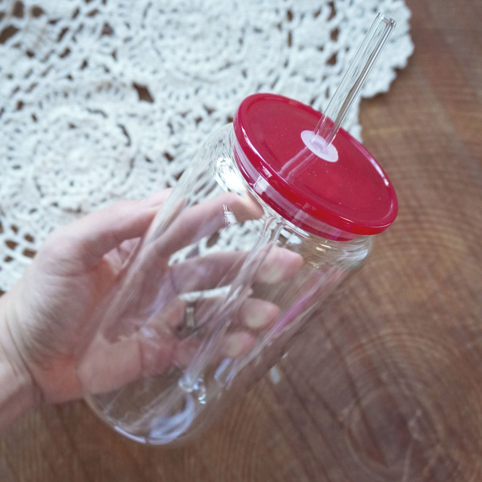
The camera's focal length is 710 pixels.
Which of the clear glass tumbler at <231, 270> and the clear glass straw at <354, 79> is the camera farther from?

The clear glass tumbler

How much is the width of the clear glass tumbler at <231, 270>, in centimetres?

7.3 cm

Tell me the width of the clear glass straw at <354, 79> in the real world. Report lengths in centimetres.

0.7 cm

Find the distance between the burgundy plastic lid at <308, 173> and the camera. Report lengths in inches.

9.3 in

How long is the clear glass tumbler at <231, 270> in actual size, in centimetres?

15.1 cm

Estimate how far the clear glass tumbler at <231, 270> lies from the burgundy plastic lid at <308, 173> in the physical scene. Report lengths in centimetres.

7.3 cm

